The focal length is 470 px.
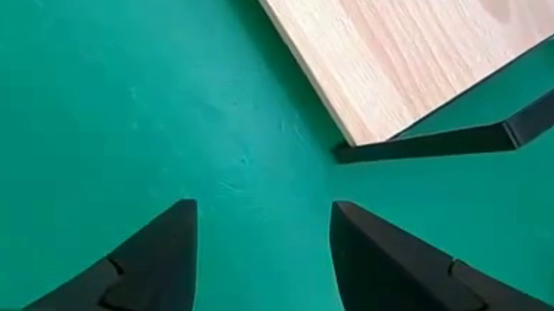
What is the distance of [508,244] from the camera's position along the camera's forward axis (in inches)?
14.23

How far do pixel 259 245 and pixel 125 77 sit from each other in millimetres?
149

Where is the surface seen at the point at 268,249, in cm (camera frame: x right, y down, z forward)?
(-0.7, 6.4, 32.2)

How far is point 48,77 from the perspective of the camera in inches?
11.93

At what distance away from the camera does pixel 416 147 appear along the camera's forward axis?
0.230m

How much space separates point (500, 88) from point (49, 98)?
32.6cm

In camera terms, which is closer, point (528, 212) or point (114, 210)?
point (114, 210)

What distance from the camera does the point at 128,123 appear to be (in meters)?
0.312

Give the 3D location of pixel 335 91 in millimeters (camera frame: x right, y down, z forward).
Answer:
(36, -40, 298)

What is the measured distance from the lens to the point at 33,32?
0.303 metres

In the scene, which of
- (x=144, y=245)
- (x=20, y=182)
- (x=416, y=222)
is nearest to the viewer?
(x=144, y=245)

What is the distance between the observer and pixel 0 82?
29.6 cm

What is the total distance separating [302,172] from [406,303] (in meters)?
0.260

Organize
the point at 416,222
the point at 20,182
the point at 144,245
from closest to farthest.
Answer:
the point at 144,245
the point at 20,182
the point at 416,222

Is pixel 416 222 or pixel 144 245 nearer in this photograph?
pixel 144 245

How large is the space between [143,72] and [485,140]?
0.738 feet

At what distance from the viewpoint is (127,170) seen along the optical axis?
1.013ft

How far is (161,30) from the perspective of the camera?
0.320 metres

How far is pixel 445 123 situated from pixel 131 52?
22.9 centimetres

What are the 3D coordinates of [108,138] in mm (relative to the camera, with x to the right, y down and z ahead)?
(-116, -11, 308)

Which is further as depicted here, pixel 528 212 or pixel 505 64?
pixel 528 212

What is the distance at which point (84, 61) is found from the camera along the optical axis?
0.309 m
